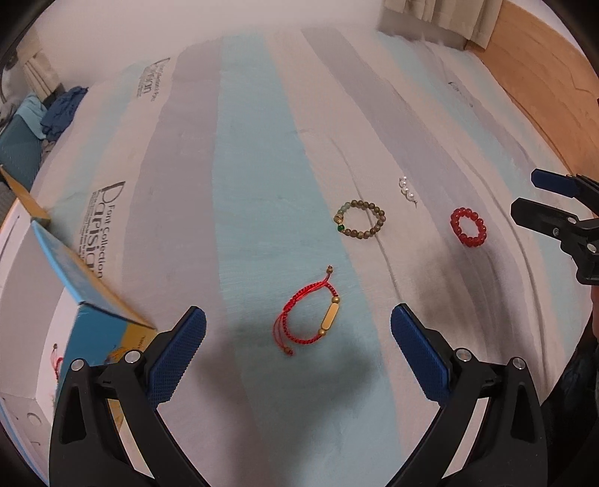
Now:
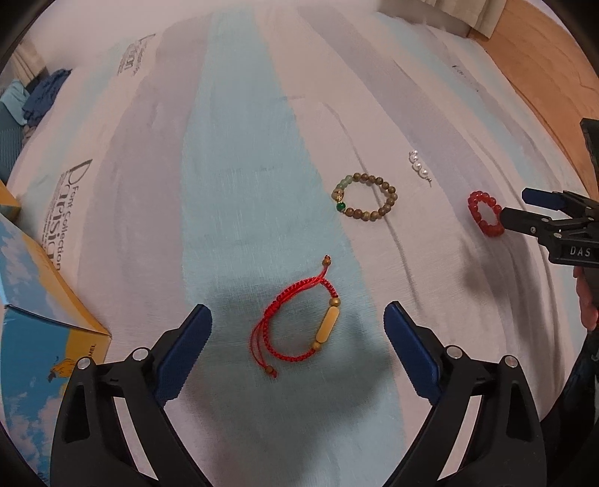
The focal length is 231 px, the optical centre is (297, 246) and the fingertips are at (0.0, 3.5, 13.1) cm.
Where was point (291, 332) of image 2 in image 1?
[303, 321]
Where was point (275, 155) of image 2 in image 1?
[289, 186]
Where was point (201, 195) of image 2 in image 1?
[231, 218]
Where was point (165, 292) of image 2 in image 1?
[205, 294]
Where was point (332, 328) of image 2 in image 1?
[333, 319]
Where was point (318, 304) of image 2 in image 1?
[323, 301]
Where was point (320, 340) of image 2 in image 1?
[325, 328]
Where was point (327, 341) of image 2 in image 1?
[329, 328]
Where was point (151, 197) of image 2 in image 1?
[188, 218]
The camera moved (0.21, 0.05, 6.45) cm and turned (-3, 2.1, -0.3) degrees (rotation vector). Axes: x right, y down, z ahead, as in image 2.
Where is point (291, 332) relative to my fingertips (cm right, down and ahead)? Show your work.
In image 1: (303, 321)
Lens distortion: small
With the camera's turn undone = (303, 321) rotated by (3, -2.1, 0.3) degrees = (294, 308)
Parallax in y = 308 - 332 = -24 px
Pixels from centre = 308 - 246 = 62 px
Depth = (focal length · move down - pixels from centre · move ahead) / parallax = (231 · 0.05 - 62 · 6.45) / (-24) = (11.55 - 399.9) / (-24) = -388.35 / (-24) = 16.2 cm
Right of the camera ≈ -0.5 cm
Down from the camera ≈ 6.3 cm
From the fingertips = (right, down, depth) - fingertips = (-0.5, 6.3, 16.2) - (0.0, 3.5, 13.1) = (-0.5, 2.8, 3.1) cm
Would closing now pinch that exact spot? no
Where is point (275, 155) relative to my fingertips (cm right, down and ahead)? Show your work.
In image 1: (289, 186)
Lens distortion: too large to triangulate
Depth ≈ 23.7 cm
Right of the camera ≈ -2.4 cm
Down from the camera ≈ -9.9 cm
From the fingertips = (right, down, depth) - fingertips = (-2.4, -9.9, 23.7) - (0.0, 3.5, 13.1) = (-2.4, -13.4, 10.6) cm
Would closing now pinch that exact spot? no
